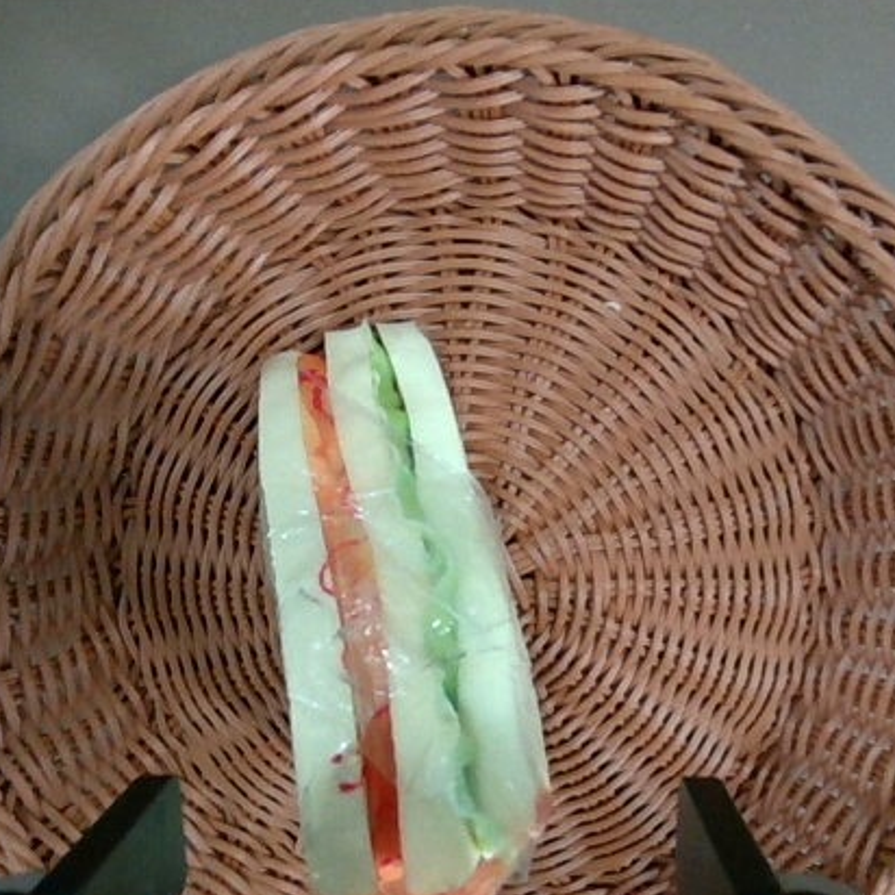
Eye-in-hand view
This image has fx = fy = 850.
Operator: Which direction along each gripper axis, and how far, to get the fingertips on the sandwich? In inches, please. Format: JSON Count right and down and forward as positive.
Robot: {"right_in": -0.3, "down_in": -1.0, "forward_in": 0.5}
